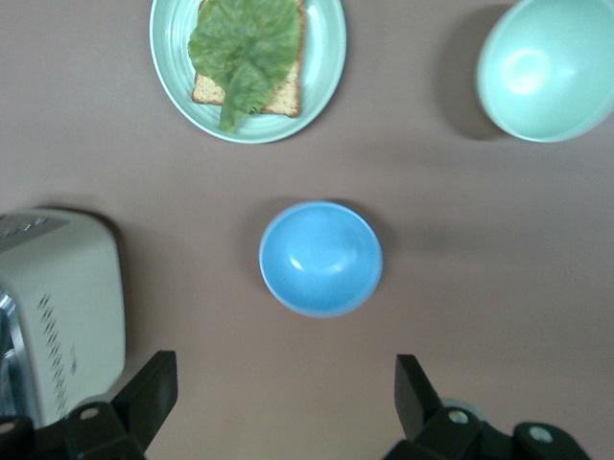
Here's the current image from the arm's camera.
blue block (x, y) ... not in view
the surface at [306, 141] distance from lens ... 42.9 centimetres
